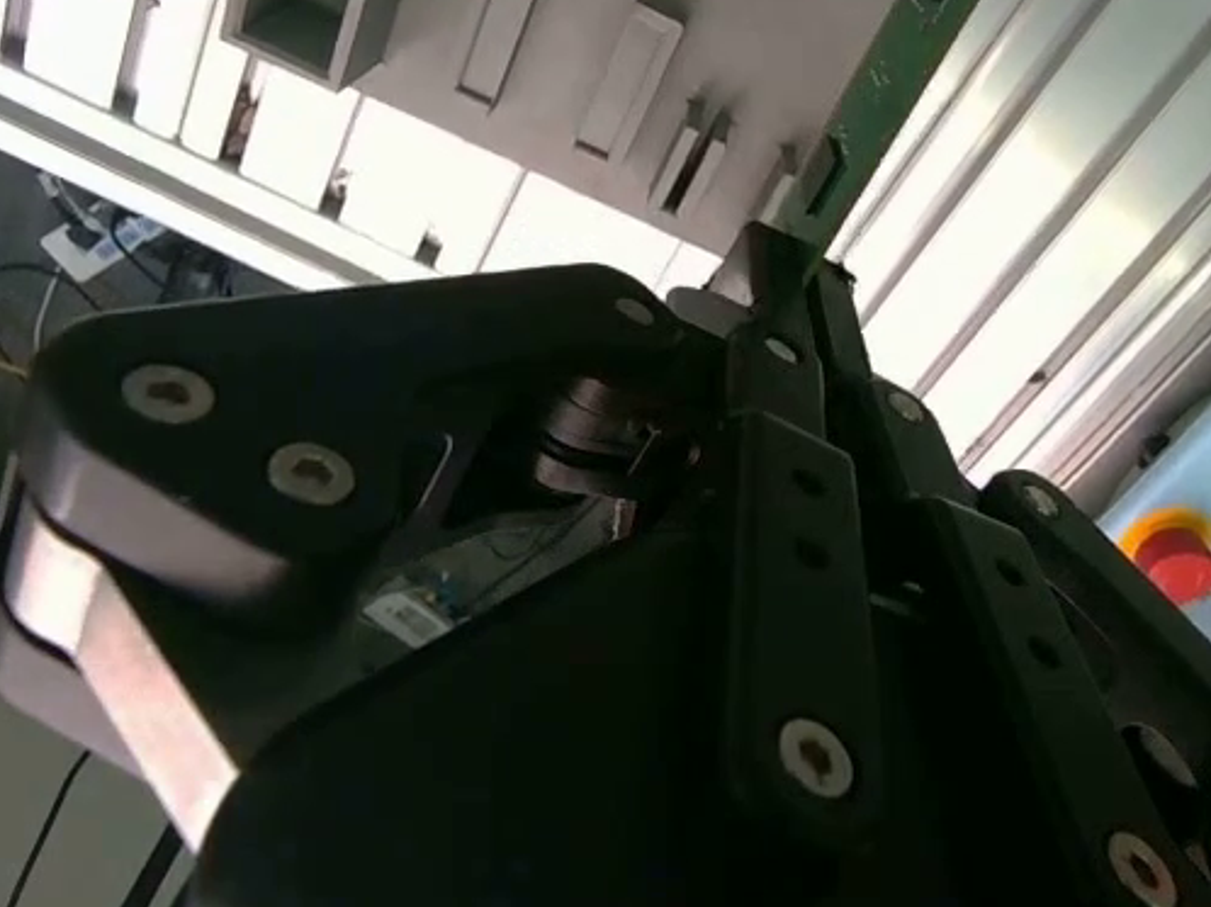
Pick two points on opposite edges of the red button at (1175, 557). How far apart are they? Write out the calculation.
Real size ≈ 2.9 cm
Opposite edges: (1153, 535), (1209, 592)
Size in the image = √((1209 − 1153)² + (592 − 535)²) = 80 px
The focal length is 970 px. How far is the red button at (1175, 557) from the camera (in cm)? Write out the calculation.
Depth = focal length × real size / size in the image = 970 × 2.9 / 80 = 35.2 cm
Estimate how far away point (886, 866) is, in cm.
6.8
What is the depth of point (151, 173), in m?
0.37
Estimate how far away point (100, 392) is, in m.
0.07
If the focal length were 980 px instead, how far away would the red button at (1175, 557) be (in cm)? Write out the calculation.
Depth = focal length × real size / size in the image = 980 × 2.9 / 80 = 35.5 cm
